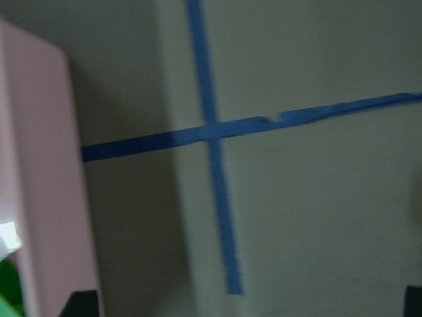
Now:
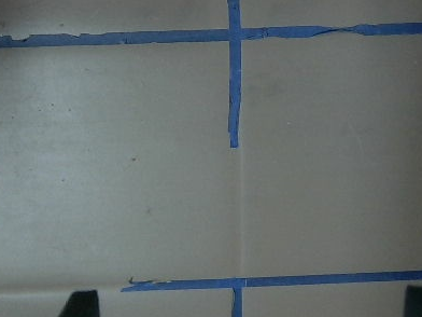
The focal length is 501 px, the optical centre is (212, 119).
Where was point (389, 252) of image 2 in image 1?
out of view
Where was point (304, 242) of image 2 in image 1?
out of view
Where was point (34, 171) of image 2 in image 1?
out of view
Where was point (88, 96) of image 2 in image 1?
out of view
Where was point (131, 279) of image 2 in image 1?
out of view
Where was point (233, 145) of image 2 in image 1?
out of view
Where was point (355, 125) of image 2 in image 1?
out of view
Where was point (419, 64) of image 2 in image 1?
out of view
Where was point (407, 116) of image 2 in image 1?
out of view
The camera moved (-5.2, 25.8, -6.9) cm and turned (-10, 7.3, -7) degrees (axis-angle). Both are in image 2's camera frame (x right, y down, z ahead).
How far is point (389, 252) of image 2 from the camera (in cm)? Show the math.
Same point in image 1: out of view, so can't triangulate
Depth ≈ 48.8 cm
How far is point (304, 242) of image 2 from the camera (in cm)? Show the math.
Same point in image 1: out of view, so can't triangulate
Depth ≈ 48.2 cm
